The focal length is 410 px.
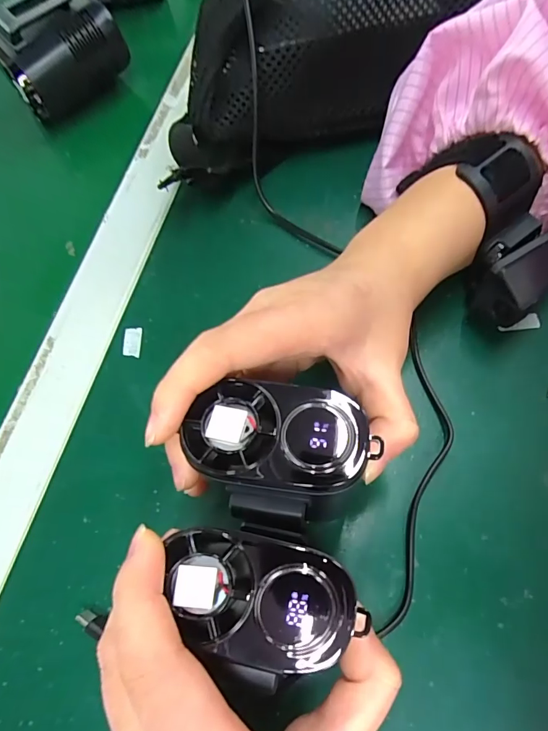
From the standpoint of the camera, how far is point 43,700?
171 mm

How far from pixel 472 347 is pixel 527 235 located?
0.062m

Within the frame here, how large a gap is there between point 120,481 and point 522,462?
215mm

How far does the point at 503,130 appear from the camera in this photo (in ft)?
0.753

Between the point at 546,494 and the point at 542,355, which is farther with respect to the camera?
the point at 542,355

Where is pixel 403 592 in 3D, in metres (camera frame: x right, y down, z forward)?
(0.063, 0.112, 0.177)

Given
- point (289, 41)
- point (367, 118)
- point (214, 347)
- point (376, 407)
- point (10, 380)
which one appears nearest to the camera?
point (214, 347)

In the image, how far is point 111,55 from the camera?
37.0 centimetres

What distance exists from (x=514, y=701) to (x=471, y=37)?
32.5 centimetres

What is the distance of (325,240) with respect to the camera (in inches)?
11.50

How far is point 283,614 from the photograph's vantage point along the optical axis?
0.111m

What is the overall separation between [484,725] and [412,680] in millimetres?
38

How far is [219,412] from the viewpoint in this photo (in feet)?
0.484

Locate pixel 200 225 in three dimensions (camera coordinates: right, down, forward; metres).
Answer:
(-0.047, -0.086, 0.311)

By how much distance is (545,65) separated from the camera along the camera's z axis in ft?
0.696

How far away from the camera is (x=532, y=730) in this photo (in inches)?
5.91

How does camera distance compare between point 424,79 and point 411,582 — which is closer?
point 411,582

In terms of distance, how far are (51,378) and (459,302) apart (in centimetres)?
25.0

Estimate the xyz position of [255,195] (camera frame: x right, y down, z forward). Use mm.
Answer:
(-10, -105, 311)

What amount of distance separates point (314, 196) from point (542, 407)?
203 mm

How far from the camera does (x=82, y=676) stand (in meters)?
0.174

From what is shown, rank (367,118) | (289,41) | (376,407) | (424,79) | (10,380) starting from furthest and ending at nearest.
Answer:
(10,380)
(367,118)
(289,41)
(424,79)
(376,407)

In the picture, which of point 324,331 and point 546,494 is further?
point 546,494
